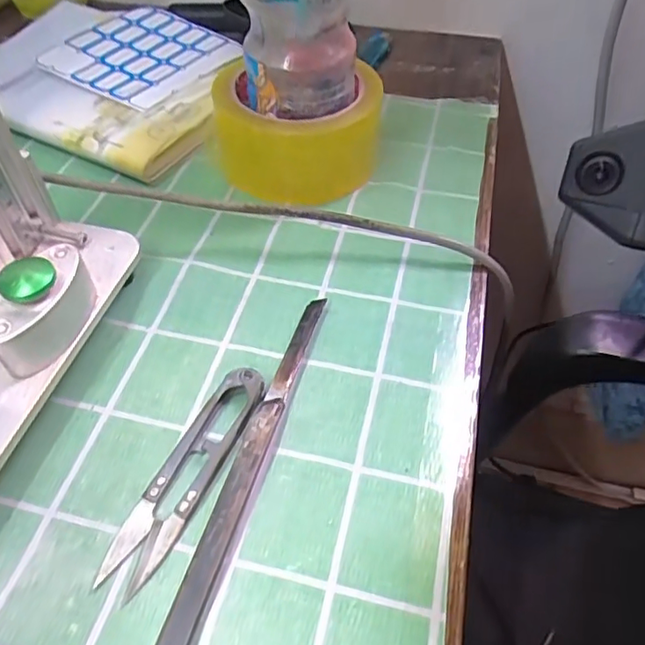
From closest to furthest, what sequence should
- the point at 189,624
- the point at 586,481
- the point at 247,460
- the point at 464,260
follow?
1. the point at 189,624
2. the point at 247,460
3. the point at 464,260
4. the point at 586,481

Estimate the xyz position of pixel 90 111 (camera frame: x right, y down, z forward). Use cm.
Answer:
(-16.1, -14.7, 39.6)

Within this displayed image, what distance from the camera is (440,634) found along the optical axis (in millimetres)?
198

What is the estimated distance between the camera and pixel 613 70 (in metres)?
0.418

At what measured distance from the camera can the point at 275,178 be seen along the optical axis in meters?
0.334

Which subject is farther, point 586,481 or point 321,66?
point 586,481

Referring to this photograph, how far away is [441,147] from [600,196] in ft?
0.795

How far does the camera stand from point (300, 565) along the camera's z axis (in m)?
0.214

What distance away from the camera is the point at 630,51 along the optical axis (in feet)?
1.331

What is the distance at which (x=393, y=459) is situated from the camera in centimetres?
24.3

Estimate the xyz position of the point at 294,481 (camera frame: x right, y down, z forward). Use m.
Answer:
(-0.011, 0.066, 0.235)

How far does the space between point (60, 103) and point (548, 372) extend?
37.8 cm

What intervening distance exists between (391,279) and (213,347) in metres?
0.101

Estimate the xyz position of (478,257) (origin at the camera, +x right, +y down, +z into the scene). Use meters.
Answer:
(0.085, -0.035, 0.312)

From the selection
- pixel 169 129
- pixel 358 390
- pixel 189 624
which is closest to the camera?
pixel 189 624

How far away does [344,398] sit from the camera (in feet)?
0.860

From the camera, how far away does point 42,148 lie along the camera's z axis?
0.392 m

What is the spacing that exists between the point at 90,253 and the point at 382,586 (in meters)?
0.210

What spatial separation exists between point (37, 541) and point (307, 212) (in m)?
0.197

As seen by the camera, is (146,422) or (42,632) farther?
(146,422)

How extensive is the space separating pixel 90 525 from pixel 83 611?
32 mm

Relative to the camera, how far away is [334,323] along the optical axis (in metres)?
0.288
